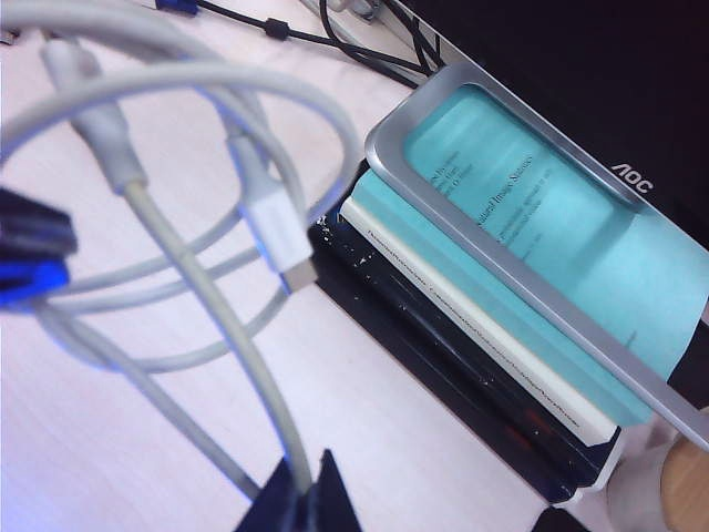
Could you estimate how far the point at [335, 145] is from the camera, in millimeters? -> 475 millimeters
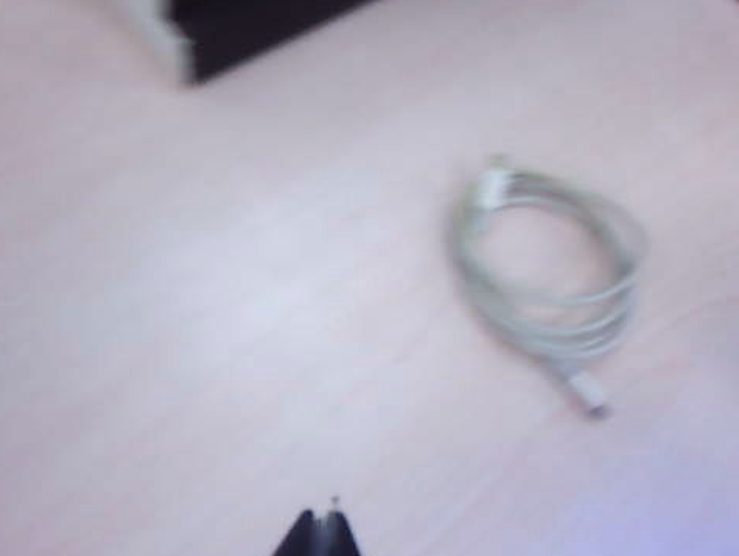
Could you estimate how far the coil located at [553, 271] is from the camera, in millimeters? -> 299 millimeters
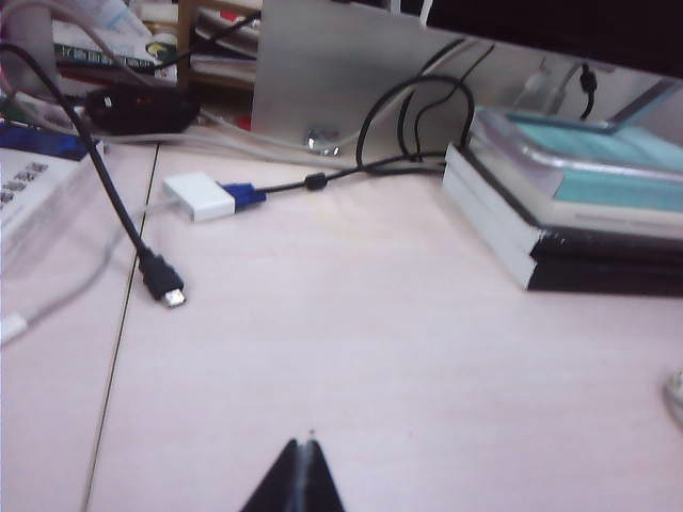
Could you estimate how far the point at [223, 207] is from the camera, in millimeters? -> 425 millimeters
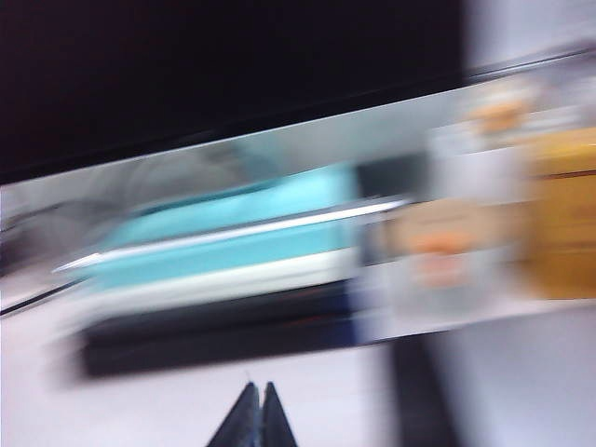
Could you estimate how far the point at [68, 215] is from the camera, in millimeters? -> 652 millimeters
